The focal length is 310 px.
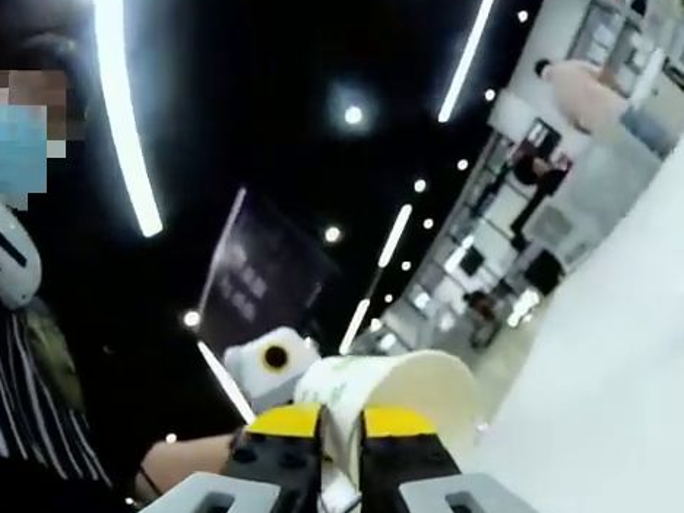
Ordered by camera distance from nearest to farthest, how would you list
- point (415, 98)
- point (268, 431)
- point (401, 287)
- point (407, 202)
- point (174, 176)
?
1. point (268, 431)
2. point (174, 176)
3. point (415, 98)
4. point (407, 202)
5. point (401, 287)

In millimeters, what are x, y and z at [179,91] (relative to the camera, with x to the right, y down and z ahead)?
(-1113, -1150, 1704)

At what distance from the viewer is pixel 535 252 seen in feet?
12.400

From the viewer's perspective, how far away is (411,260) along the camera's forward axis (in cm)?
607.4

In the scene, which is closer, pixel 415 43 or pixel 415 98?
pixel 415 43

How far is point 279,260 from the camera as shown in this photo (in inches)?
29.11

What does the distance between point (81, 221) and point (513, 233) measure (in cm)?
554.7

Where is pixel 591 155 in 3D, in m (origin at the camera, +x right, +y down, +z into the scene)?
(0.880, -0.365, 0.791)

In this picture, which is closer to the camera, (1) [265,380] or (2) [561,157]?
(1) [265,380]

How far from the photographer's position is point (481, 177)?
514.7 centimetres

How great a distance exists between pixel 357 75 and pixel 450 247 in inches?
149.98

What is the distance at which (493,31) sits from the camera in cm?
323.2

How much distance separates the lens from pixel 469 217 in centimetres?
532.9

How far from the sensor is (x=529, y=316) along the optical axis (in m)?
4.038

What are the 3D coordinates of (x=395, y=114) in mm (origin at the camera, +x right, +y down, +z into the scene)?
(624, -1657, 3323)

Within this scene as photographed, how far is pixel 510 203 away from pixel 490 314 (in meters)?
1.923

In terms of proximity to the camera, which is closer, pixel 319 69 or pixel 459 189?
pixel 319 69

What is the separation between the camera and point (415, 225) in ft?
18.049

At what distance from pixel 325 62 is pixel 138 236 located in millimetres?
2147

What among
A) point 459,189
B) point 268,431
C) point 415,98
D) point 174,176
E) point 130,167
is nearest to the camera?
point 268,431

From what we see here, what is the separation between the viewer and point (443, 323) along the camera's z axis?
5.245 meters

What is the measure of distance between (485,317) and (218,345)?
4.785m

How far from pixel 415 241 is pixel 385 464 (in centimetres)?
594.9
